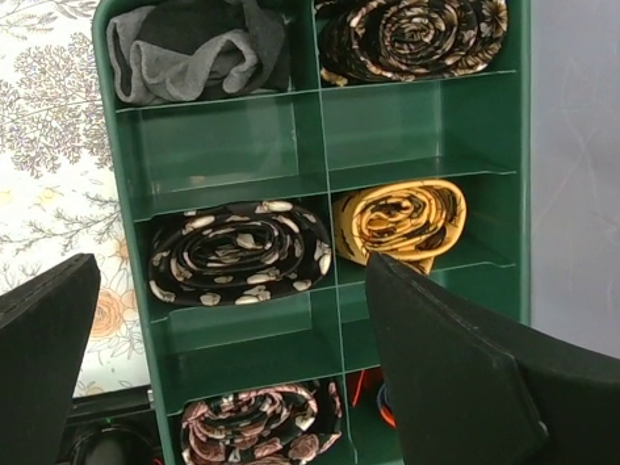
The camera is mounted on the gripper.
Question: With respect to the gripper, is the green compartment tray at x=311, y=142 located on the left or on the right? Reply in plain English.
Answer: Relative to the gripper, the green compartment tray at x=311, y=142 is on the right.

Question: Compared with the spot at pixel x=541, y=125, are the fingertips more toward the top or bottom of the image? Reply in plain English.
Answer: The fingertips are nearer the bottom of the image than the spot at pixel x=541, y=125.

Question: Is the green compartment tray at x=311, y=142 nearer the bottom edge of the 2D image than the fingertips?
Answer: No.

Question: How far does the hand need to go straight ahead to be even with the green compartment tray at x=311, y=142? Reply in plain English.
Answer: Along the gripper's pointing direction, the green compartment tray at x=311, y=142 lies ahead of the fingertips by 15.2 centimetres.

